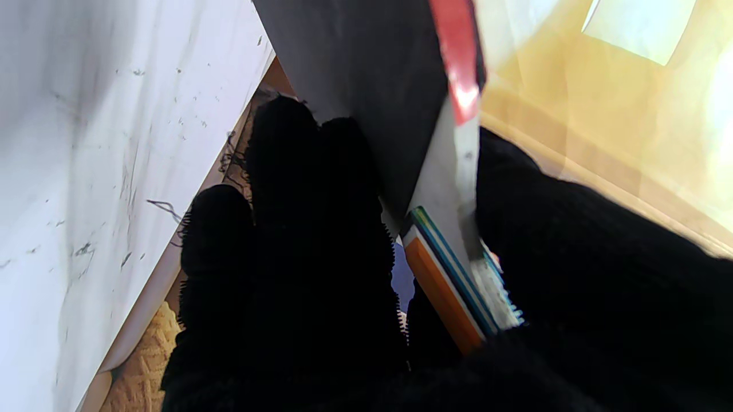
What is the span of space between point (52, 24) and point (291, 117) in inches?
6.58

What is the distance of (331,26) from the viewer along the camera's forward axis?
0.087m

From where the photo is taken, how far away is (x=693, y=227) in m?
0.529

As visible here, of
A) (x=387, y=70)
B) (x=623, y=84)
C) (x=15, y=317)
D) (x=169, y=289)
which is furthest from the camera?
(x=623, y=84)

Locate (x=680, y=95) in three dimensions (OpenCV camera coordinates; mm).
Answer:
(551, -192, 535)

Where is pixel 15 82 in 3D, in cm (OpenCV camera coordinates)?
(-17.3, -6.2, 15.1)

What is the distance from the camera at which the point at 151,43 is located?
22.0 cm

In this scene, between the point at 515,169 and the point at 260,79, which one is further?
the point at 260,79

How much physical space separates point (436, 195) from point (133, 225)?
13.19 inches

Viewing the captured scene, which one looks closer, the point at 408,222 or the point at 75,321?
the point at 408,222

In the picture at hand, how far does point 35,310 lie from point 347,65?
312mm

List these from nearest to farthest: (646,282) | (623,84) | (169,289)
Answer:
(646,282)
(169,289)
(623,84)

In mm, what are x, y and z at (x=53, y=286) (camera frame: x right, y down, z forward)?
(-244, 64, 241)

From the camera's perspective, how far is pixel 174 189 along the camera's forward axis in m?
0.346

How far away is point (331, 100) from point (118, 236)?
0.952 ft

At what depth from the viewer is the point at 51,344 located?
27.1 cm

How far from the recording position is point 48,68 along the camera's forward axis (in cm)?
16.3

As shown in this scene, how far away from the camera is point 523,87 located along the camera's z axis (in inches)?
20.81

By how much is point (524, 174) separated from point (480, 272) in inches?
1.01

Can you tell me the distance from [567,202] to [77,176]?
284mm

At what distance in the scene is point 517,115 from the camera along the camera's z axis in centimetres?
52.7

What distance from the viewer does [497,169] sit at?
73mm
